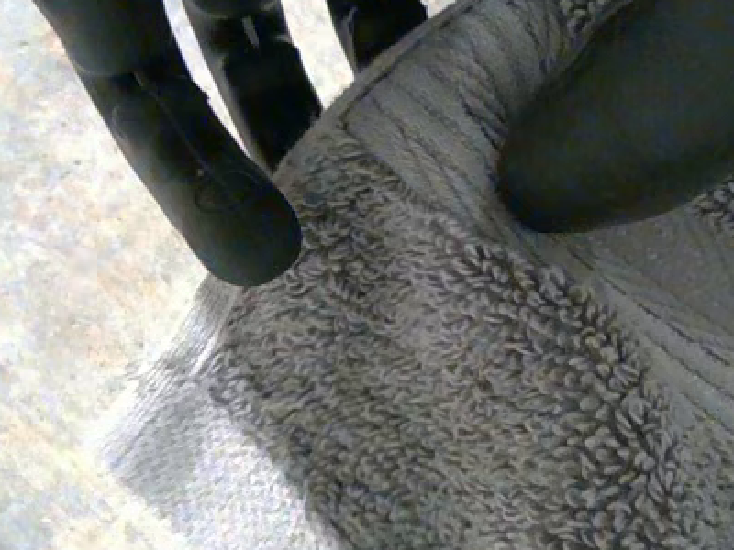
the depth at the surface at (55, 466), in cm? ~56.7 cm
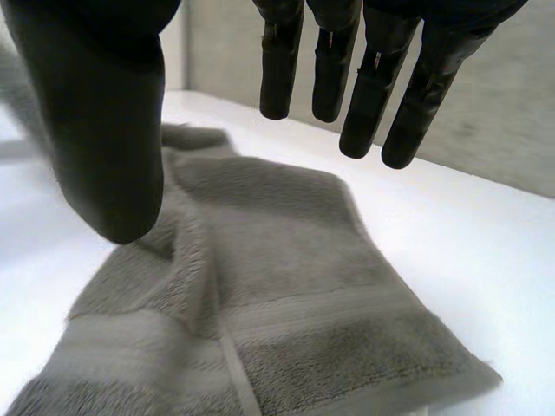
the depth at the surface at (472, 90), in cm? ~56.6 cm
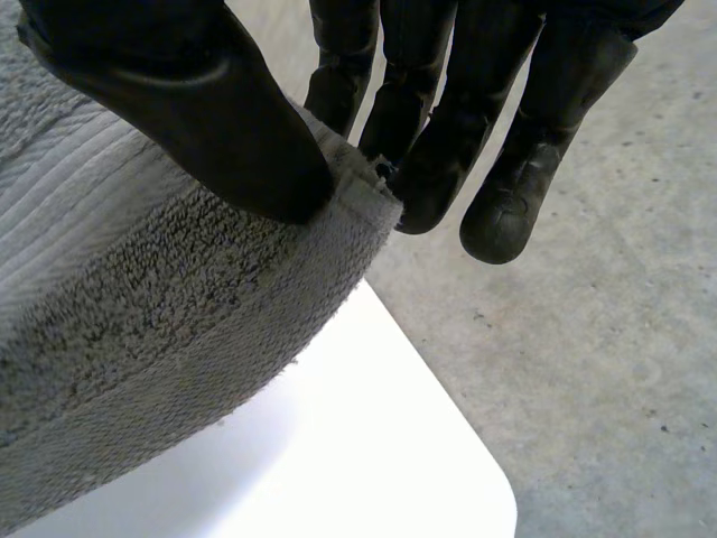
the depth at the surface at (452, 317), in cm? ~61.9 cm
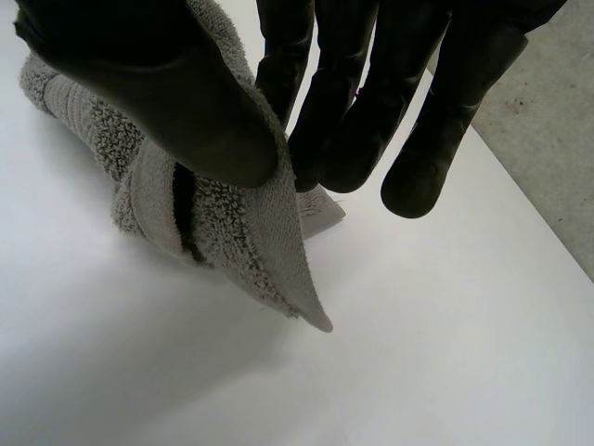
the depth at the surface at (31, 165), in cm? ~27.0 cm
